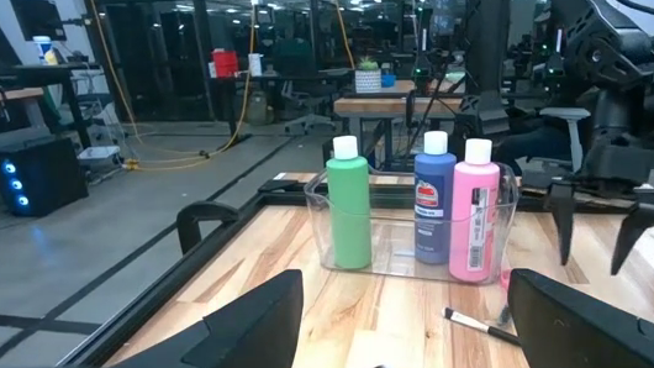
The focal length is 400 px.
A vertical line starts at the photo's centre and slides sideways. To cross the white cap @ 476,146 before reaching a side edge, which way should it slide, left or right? right
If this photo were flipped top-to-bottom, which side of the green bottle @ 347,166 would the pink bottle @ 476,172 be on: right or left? right
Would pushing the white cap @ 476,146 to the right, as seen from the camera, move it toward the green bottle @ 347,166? no
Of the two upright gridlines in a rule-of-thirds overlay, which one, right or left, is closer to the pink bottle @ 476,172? right
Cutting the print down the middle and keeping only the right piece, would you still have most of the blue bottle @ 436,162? yes
